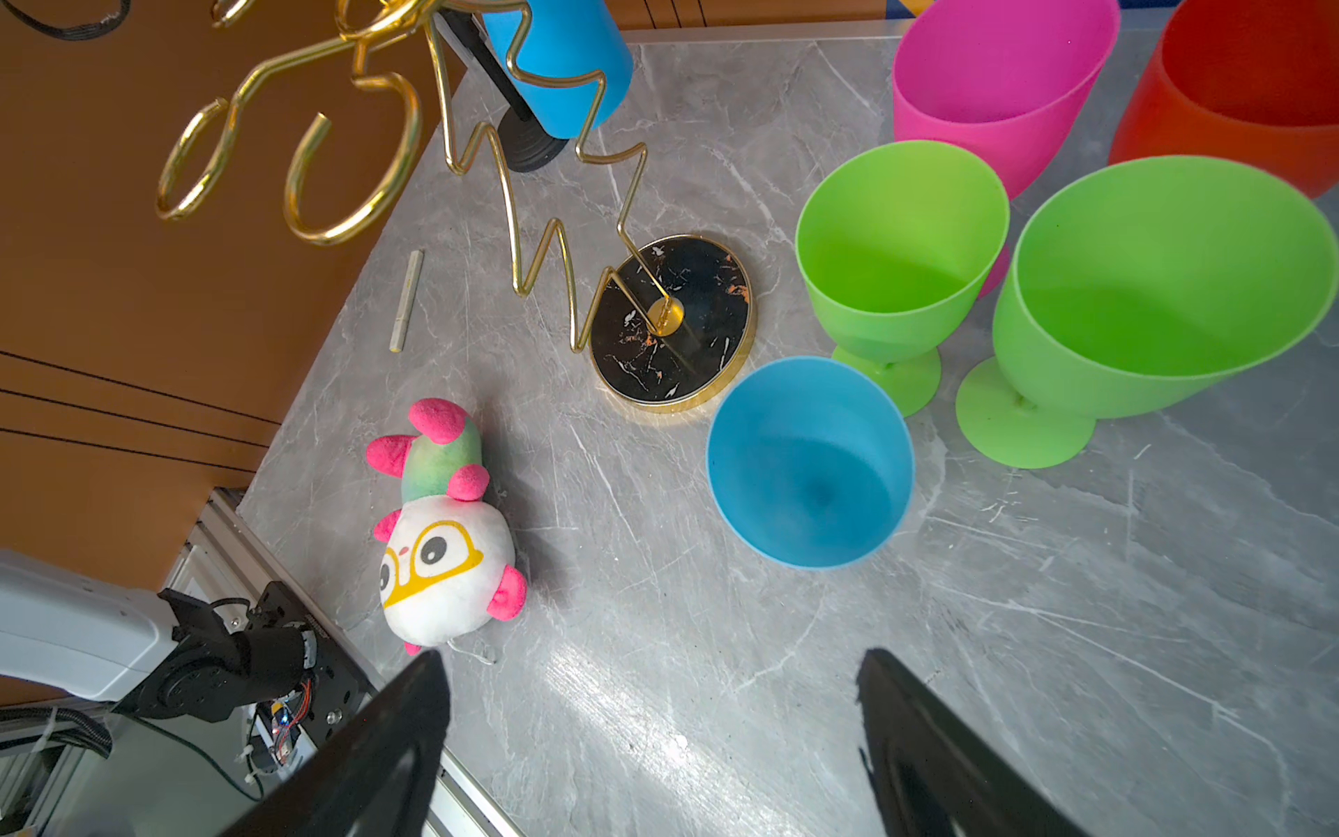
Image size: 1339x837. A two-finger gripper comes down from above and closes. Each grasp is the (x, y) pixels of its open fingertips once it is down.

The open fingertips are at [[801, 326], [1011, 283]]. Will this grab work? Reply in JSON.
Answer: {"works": true}

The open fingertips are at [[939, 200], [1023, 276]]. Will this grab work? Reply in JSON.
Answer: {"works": false, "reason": "finger_hits_object"}

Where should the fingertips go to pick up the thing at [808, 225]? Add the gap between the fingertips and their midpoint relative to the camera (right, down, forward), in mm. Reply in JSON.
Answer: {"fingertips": [[798, 312], [1007, 273]], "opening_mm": 90, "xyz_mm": [116, -50, 225]}

